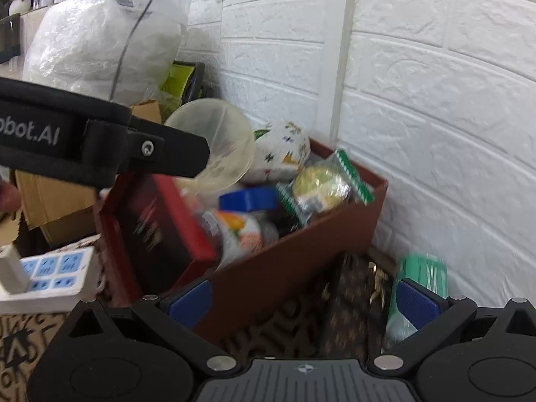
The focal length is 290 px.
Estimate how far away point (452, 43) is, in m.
0.22
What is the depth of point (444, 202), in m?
0.29
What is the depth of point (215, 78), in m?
0.60
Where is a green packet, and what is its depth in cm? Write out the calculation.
Pixel: (328, 182)
Endpoints: (289, 212), (358, 173)
Size in pixels = sqrt((358 - 289)^2 + (212 - 173)^2) = 79 px
True size ≈ 7.6 cm
Distance = focal length * true size / size in pixels = 290 * 7.6 / 79 = 27.9 cm
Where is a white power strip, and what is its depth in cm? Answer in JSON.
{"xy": [70, 285], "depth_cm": 22.6}
